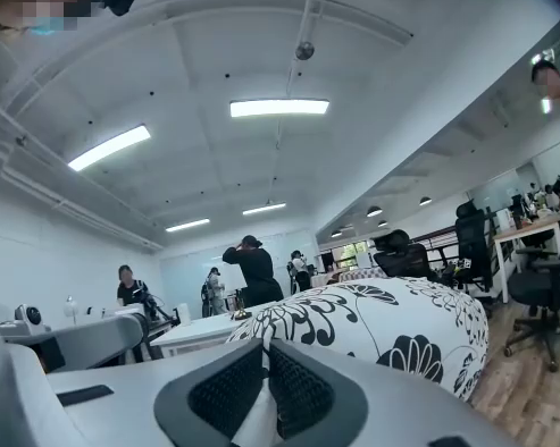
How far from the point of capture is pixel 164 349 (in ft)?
2.363

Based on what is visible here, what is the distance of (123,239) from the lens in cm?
347.3

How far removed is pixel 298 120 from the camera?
317.4cm

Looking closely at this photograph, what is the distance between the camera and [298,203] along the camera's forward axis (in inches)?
240.71

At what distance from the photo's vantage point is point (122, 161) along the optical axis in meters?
2.503

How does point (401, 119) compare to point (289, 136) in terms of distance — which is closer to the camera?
point (401, 119)

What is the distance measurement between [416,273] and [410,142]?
81.54 inches

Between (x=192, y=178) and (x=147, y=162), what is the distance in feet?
3.737

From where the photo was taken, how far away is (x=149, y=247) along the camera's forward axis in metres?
4.527

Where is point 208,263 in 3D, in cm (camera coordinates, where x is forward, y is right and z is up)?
(492.2, -222.8, -121.6)

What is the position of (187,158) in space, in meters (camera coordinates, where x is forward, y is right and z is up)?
(3.219, -1.861, 1.401)

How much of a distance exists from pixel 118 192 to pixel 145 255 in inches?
82.54

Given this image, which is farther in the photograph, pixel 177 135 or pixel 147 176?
pixel 147 176

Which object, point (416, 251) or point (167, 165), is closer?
point (416, 251)

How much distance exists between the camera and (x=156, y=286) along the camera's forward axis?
418.4 centimetres

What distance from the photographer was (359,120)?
2990 mm

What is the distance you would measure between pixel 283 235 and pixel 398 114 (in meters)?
4.403

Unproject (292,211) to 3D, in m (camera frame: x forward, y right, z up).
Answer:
(6.000, 0.437, 0.420)

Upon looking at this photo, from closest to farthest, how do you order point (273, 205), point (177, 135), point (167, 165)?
point (177, 135) → point (167, 165) → point (273, 205)

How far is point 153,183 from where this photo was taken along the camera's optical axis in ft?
11.275

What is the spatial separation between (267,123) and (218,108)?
3.118ft

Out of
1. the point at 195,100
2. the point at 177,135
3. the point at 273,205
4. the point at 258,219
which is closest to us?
the point at 195,100

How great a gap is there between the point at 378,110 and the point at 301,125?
1461 mm
